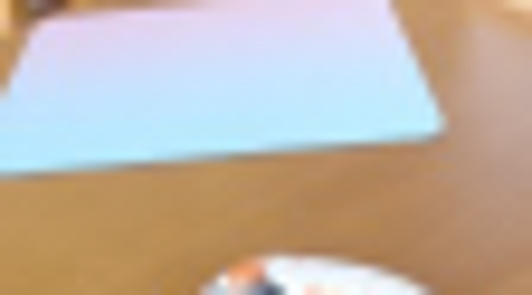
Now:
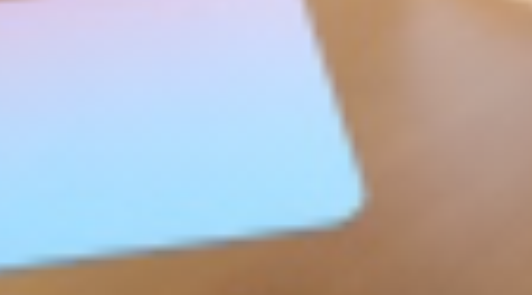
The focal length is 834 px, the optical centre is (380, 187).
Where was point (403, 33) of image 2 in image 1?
[465, 38]
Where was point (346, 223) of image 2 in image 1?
[431, 139]
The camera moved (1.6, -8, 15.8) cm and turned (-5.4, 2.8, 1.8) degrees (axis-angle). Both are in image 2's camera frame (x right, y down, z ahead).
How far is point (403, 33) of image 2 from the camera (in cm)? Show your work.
In image 1: (465, 38)
Lens distortion: small
Without the rotation = (465, 38) rotated by (5.4, -2.8, -1.8) degrees = (419, -46)
Shift in y = -46 - 33 = -79 px
Pixels from centre = -46 - 187 = -233 px
Depth = (focal length · move down - pixels from centre · move ahead) / shift = (834 · (-8) - (-233) · 15.8) / (-79) = (-6672 - (-3681.4)) / (-79) = -2990.6 / (-79) = 37.9 cm
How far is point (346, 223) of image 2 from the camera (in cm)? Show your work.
In image 1: (431, 139)
Lens distortion: small
Without the rotation = (431, 139) rotated by (5.4, -2.8, -1.8) degrees = (388, 59)
Shift in y = 59 - 223 = -164 px
Pixels from centre = 59 - 187 = -128 px
Depth = (focal length · move down - pixels from centre · move ahead) / shift = (834 · (-8) - (-128) · 15.8) / (-164) = (-6672 - (-2022.4)) / (-164) = -4649.6 / (-164) = 28.4 cm
